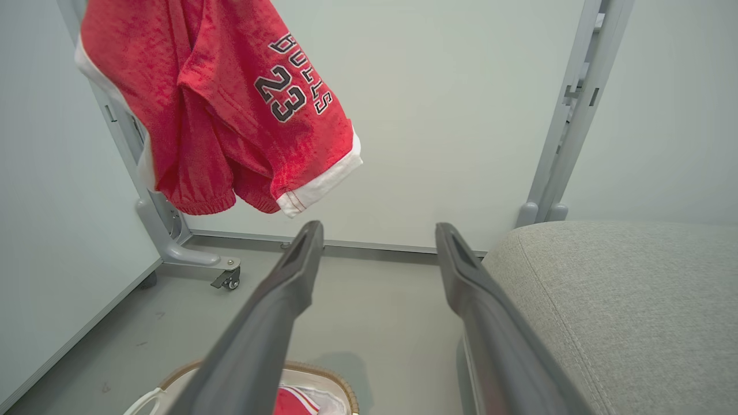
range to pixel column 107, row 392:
21 inches
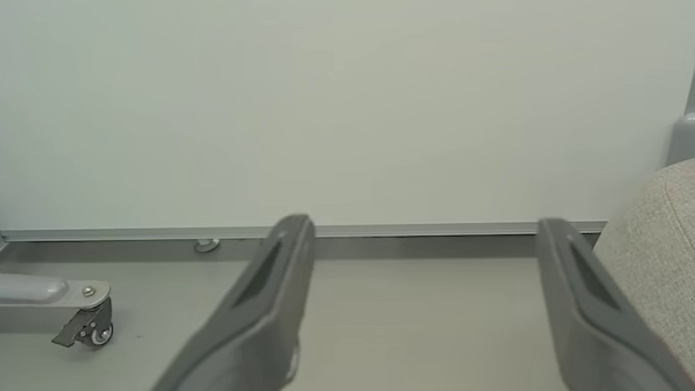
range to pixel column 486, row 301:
29 inches
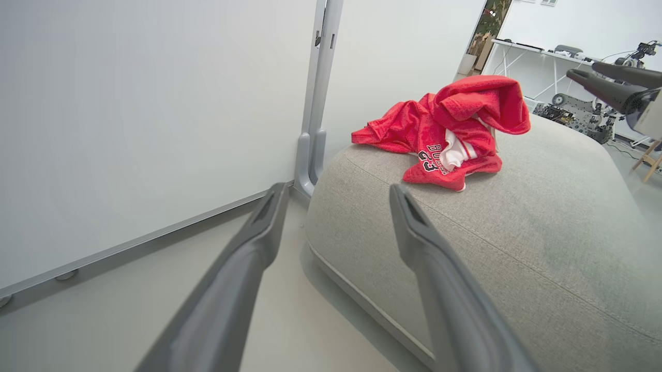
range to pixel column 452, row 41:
44 inches
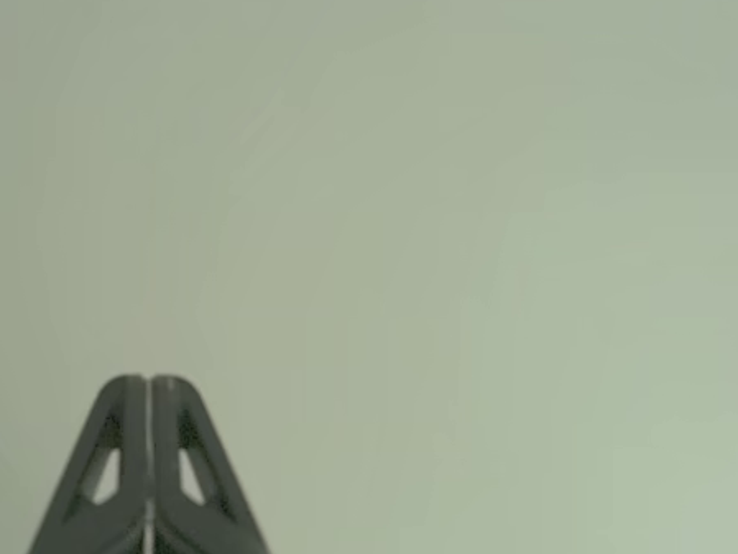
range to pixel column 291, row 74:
22 inches
